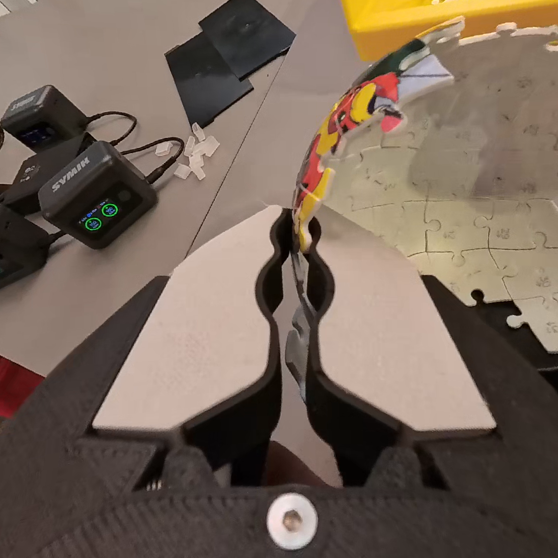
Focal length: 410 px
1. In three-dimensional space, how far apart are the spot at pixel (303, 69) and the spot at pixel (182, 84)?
approx. 165 mm
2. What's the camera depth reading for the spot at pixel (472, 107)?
approx. 143 mm
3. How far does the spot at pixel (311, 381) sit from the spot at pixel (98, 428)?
approx. 36 mm
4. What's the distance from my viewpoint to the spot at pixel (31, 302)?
approx. 377 mm
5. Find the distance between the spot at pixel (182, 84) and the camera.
approx. 443 mm
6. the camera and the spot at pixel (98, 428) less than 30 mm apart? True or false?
false
